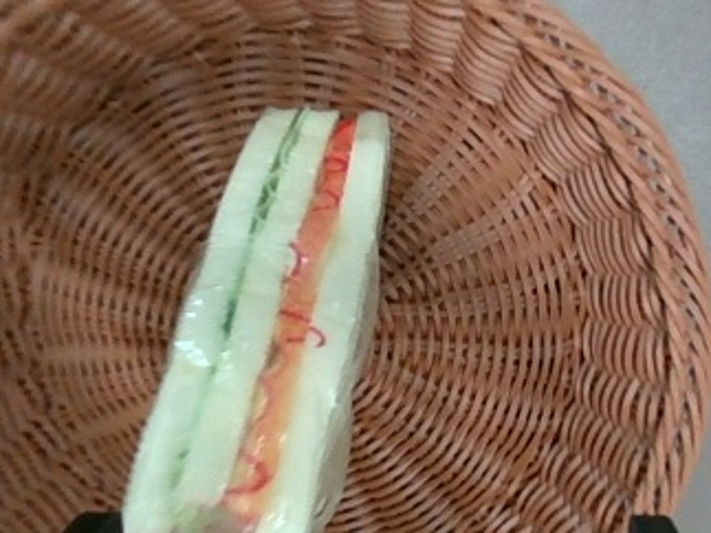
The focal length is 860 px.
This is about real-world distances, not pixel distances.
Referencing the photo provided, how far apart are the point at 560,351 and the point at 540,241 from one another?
4.4 cm

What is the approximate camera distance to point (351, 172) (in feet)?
0.902

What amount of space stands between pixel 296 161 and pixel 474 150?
69 millimetres

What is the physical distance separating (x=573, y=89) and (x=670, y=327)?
0.084 metres

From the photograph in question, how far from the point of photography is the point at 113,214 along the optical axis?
0.333 metres

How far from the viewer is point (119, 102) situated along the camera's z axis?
0.324 m

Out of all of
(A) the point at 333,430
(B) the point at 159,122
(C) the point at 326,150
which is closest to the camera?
(A) the point at 333,430

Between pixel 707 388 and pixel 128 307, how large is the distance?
0.214 m

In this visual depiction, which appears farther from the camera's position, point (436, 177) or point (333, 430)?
point (436, 177)

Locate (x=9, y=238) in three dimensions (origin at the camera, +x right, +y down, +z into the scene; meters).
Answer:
(-0.129, -0.011, 0.336)

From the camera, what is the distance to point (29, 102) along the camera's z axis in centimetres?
30.8

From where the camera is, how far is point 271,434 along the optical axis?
0.773 feet

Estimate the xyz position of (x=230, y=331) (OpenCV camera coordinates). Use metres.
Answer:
(-0.035, 0.019, 0.250)

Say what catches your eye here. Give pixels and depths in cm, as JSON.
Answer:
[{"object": "basket", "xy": [505, 267], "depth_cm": 31.5}, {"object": "sandwich", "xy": [276, 353], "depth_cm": 24.6}]

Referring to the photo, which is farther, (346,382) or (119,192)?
(119,192)

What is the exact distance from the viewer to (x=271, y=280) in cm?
25.7

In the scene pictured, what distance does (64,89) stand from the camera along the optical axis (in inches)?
12.22

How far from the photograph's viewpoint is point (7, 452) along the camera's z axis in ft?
1.119
